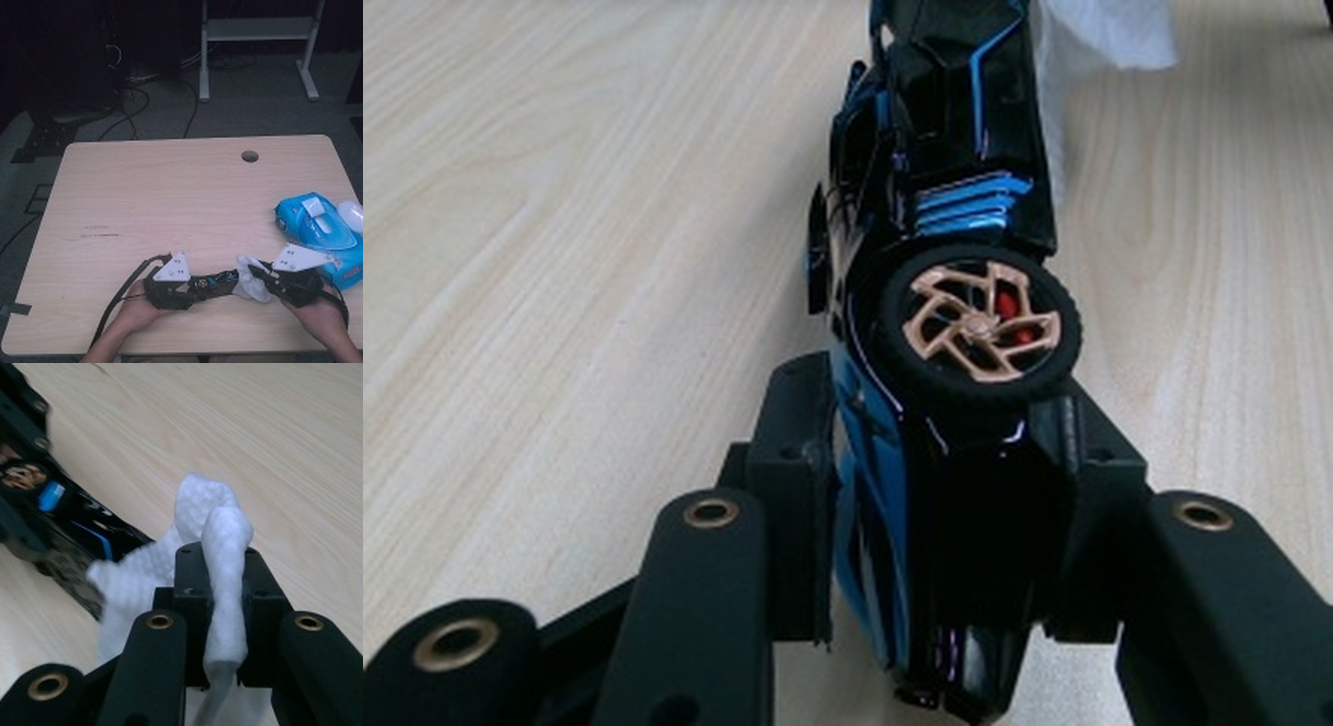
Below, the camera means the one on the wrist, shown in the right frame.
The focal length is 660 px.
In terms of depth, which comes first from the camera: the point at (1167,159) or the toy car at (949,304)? The toy car at (949,304).
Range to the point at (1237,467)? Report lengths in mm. 133 mm.
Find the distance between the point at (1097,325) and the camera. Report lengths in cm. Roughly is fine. 16 cm.
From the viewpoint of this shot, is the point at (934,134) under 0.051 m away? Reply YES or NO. NO.
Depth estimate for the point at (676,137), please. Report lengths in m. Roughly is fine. 0.19 m.
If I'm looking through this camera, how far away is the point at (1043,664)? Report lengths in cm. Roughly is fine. 11 cm.
